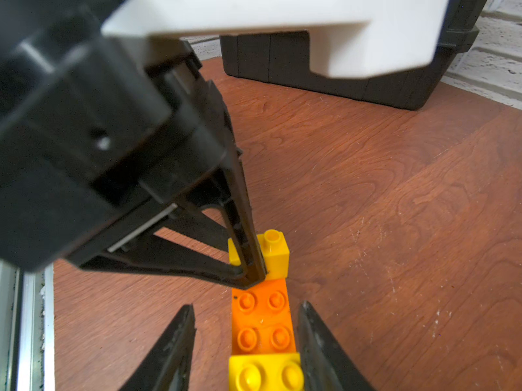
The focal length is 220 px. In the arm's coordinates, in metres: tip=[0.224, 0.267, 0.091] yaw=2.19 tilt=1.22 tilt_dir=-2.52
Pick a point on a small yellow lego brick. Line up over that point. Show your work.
Small yellow lego brick: at (259, 372)
Where the gripper would land: (249, 325)
Gap right in the image ≈ 0.004 m
Gap up in the image ≈ -0.018 m
Image right, in the arm's axes = (cos(yaw), sin(yaw)) = (cos(2.19), sin(2.19)) = (-0.580, 0.814)
Image up, in the arm's axes = (-sin(yaw), cos(yaw)) = (-0.814, -0.580)
Move = gap right · image right + gap up · image up = 0.004 · (-0.580, 0.814) + (-0.018) · (-0.814, -0.580) = (0.012, 0.014) m
Goal = tip + move = (0.224, 0.267) + (0.012, 0.014) = (0.236, 0.281) m
Distance to move = √(0.012² + 0.014²) = 0.018 m
Lined up to begin with (within 0.02 m)? 0.018 < 0.02, so yes
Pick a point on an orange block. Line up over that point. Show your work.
Orange block: at (261, 310)
Where the gripper would land: (249, 325)
Gap right in the image ≈ 0.007 m
Gap up in the image ≈ 0.006 m
Image right, in the arm's axes = (cos(yaw), sin(yaw)) = (cos(2.19), sin(2.19)) = (-0.580, 0.814)
Image up, in the arm's axes = (-sin(yaw), cos(yaw)) = (-0.814, -0.580)
Move = gap right · image right + gap up · image up = 0.007 · (-0.580, 0.814) + 0.006 · (-0.814, -0.580) = (-0.009, 0.002) m
Goal = tip + move = (0.224, 0.267) + (-0.009, 0.002) = (0.215, 0.269) m
Distance to move = √((-0.009)² + 0.002²) = 0.009 m
Lined up to begin with (within 0.02 m)? 0.009 < 0.02, so yes
